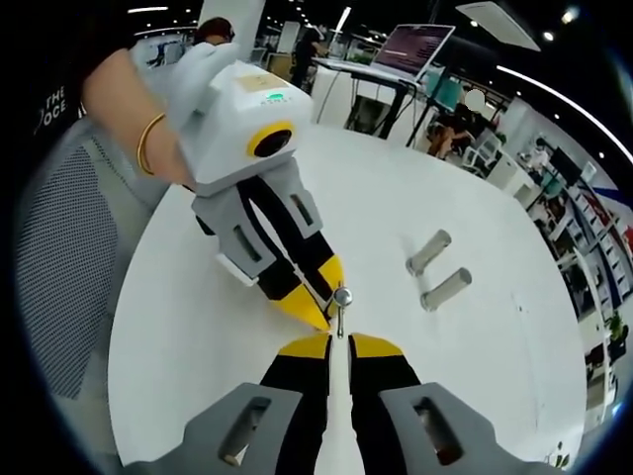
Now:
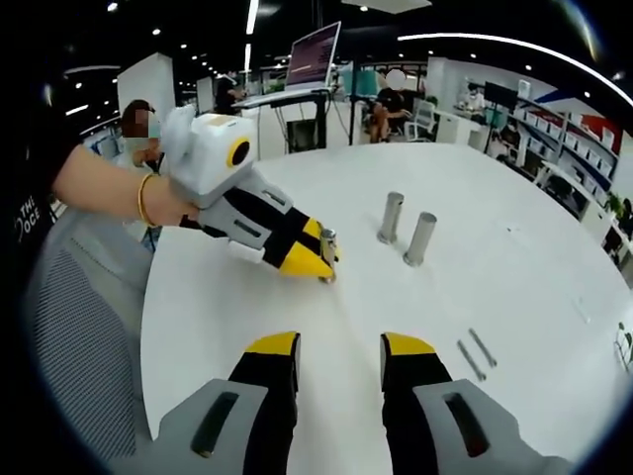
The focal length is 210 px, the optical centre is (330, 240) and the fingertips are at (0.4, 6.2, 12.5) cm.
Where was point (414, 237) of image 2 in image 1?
[442, 284]
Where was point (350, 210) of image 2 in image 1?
[391, 223]
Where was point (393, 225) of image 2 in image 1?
[426, 261]
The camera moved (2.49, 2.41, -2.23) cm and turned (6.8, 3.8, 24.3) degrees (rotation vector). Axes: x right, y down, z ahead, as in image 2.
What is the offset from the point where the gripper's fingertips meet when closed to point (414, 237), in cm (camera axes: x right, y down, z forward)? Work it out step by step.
Match in image 1: (442, 284)
Lens distortion: too large to triangulate
Estimated depth ≈ 21.6 cm
Right of the camera ≈ 9.2 cm
Down from the camera ≈ -0.4 cm
From the fingertips = (right, down, depth) - fingertips = (9.2, -0.4, 21.6) - (0.4, 6.2, 12.5) = (8.8, -6.6, 9.1) cm
Between the fingers? no
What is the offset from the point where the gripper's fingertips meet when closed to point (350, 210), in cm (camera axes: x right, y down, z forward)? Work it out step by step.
Match in image 1: (391, 223)
Lens distortion: small
With the camera's turn undone = (391, 223) rotated by (-6.8, -3.8, -24.3) degrees = (369, 227)
Shift in x = 369 - 350 = 19 px
Pixels from centre = 369 - 330 = 39 px
Depth = (focal length * move right - pixels from centre * move ahead) / shift = (210 * 2.49 - 39 * (-2.23)) / 19 = (522.9 - (-86.97)) / 19 = 609.87 / 19 = 32.1 cm
Right of the camera = (x - centre x) * depth / focal length = (350 - 330) * 32.1 / 210 = 3.1 cm
Down from the camera = (y - centre y) * depth / focal length = (210 - 240) * 32.1 / 210 = -4.6 cm
From the fingertips = (right, down, depth) - fingertips = (3.1, -4.6, 32.1) - (0.4, 6.2, 12.5) = (2.7, -10.8, 19.6) cm
Between the fingers? no
